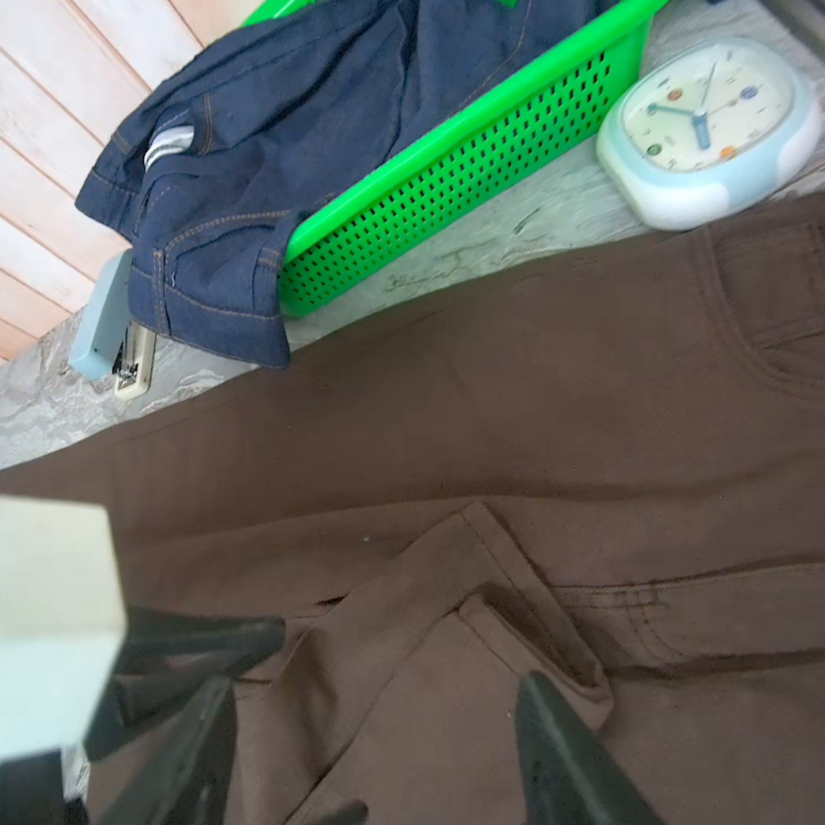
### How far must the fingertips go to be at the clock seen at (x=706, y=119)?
roughly 0.338 metres

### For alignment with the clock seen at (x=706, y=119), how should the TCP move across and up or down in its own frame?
0.194 metres right; 0.105 metres up

